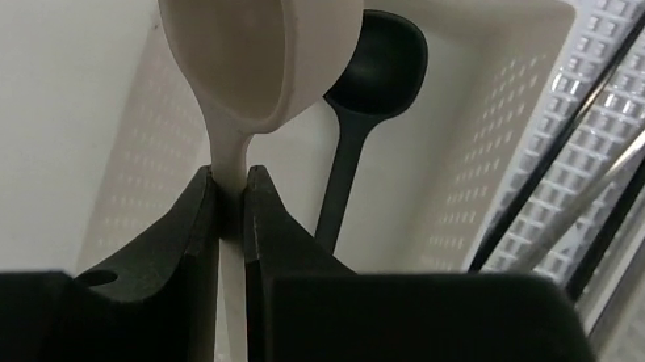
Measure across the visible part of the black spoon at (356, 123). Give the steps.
Physical span ≈ 9.0 cm
Edges: (324, 194), (406, 19)
Span in the image = √((406 - 324)² + (194 - 19)²) = 193 px
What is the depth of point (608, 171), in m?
0.222
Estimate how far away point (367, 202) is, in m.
0.251
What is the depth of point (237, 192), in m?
0.122
